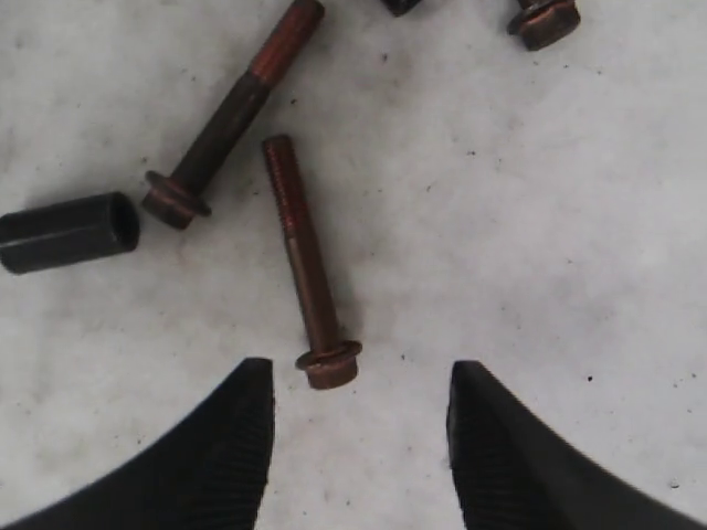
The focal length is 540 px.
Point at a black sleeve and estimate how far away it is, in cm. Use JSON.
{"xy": [66, 230], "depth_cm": 15.1}
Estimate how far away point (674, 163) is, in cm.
16.3
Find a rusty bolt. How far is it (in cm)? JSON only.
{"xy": [314, 265], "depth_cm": 15.9}
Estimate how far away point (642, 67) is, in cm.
16.0
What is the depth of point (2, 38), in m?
0.160
